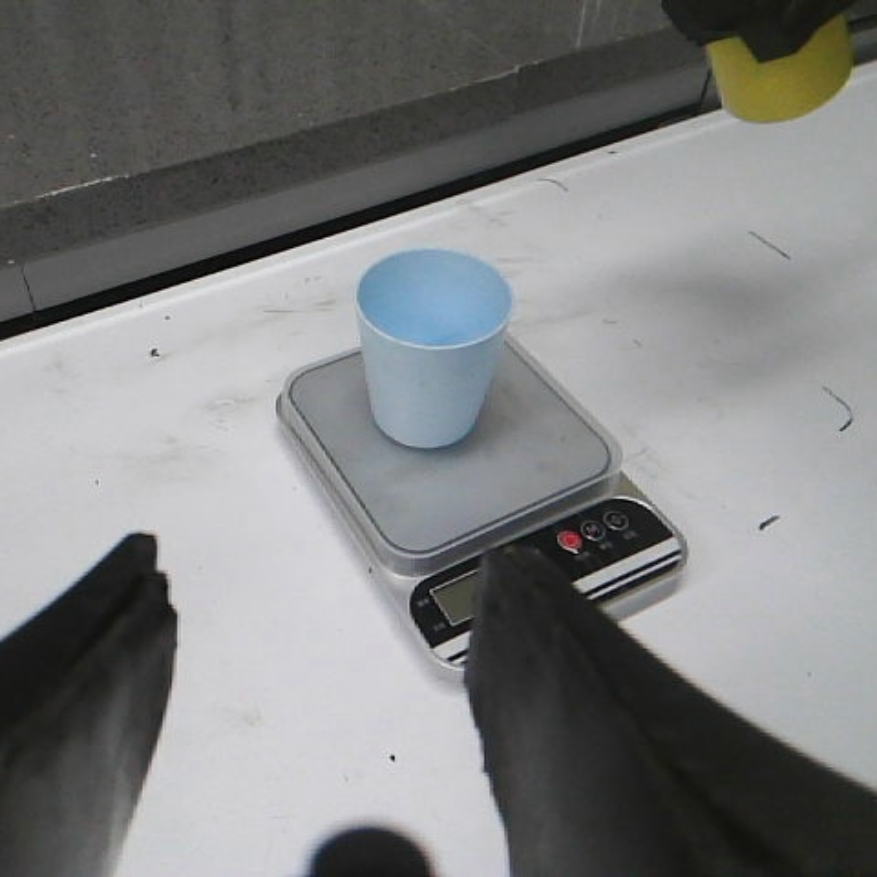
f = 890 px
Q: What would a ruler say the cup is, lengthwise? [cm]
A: 9.9cm
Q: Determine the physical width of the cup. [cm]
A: 6.6cm
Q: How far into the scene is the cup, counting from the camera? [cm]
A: 46.1cm
